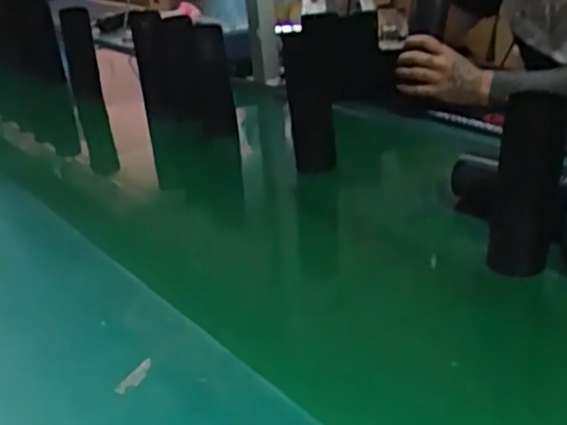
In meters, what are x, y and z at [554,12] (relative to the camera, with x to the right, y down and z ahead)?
(0.485, -0.358, 1.220)

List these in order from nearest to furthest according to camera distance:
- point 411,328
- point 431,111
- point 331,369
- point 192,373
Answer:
point 192,373, point 431,111, point 411,328, point 331,369

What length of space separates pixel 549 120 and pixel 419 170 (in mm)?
580

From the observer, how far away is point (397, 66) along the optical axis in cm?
109.5

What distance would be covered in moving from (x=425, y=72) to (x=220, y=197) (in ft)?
1.470

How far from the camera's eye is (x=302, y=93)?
1326 millimetres

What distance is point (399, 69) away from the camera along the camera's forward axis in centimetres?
109.0

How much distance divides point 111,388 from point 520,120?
1.340 feet

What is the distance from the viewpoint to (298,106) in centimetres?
136.2

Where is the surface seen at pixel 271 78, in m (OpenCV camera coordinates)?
(-0.024, -0.280, 1.445)

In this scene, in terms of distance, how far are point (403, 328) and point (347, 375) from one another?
0.198 meters

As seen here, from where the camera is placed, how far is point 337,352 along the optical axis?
1445 millimetres

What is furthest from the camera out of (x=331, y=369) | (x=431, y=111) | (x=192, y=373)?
(x=331, y=369)

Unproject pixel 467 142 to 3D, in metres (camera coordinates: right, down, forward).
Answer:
(0.296, -0.113, 1.103)

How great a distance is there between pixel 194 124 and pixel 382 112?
32.4 centimetres

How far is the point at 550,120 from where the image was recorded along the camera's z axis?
23.97 inches

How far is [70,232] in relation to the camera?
84.8 cm

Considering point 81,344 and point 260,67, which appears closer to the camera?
point 81,344

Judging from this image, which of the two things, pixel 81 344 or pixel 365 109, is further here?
pixel 365 109

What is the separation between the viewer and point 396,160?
1186mm

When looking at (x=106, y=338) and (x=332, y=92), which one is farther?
(x=332, y=92)

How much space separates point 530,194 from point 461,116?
1.633 feet

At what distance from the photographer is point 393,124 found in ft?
3.675
